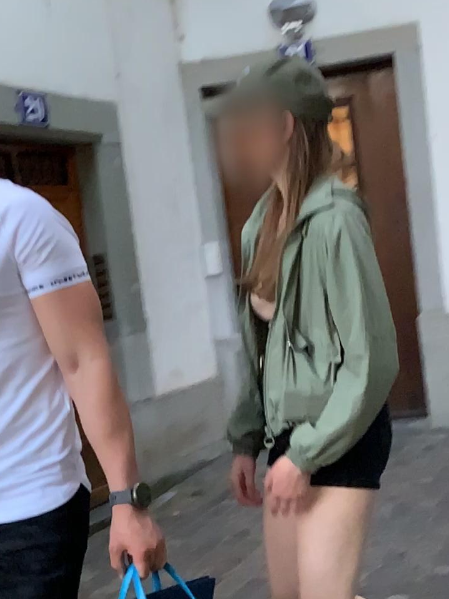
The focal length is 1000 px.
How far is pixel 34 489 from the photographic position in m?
1.75

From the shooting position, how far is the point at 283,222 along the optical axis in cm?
209

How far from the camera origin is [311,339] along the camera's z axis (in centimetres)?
201

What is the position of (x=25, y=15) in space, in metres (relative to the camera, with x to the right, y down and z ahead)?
(-0.91, -1.30, 4.76)

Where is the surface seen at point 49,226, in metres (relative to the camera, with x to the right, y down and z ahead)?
(-0.31, -0.13, 1.83)

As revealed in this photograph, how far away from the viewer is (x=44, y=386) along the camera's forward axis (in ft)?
5.98

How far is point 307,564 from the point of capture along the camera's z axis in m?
2.05

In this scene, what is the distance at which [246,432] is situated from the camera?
2281mm

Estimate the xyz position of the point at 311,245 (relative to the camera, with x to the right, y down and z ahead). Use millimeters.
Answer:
(175, -108, 1996)

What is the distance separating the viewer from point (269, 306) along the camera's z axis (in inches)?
84.2

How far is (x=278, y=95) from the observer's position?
205 cm

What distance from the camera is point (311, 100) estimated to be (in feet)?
6.69
